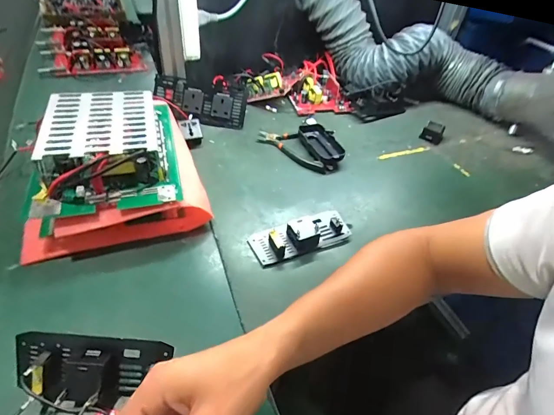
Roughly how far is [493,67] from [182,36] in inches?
25.95

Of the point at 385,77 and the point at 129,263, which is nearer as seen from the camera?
the point at 129,263

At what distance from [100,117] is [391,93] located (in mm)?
613

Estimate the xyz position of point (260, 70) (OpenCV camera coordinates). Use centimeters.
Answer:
(-4.0, -32.6, 81.4)

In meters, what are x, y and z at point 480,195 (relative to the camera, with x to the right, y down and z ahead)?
(0.360, -0.022, 0.601)

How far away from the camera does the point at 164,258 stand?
1.455 feet

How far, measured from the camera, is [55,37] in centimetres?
87.1

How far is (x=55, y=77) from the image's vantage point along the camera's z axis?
2.471 ft

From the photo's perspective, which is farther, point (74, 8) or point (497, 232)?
point (74, 8)

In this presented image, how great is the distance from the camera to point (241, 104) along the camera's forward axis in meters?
0.661

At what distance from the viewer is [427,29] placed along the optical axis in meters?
0.714

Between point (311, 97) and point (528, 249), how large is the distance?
0.568m

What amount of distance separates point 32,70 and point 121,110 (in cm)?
44.8

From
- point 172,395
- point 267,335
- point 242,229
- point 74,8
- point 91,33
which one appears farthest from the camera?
point 74,8

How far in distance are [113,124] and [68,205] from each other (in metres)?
0.121

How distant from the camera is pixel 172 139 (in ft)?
1.791

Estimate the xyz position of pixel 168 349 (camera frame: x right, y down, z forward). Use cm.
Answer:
(-10.3, 13.5, 32.4)

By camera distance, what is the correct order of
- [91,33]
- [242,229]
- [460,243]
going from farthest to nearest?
[91,33] > [242,229] > [460,243]

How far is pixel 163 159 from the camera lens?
46.5 cm

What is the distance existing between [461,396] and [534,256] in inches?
10.86

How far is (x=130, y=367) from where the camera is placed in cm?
32.1

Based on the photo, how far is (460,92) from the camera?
796 millimetres

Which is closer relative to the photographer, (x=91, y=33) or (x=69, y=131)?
(x=69, y=131)
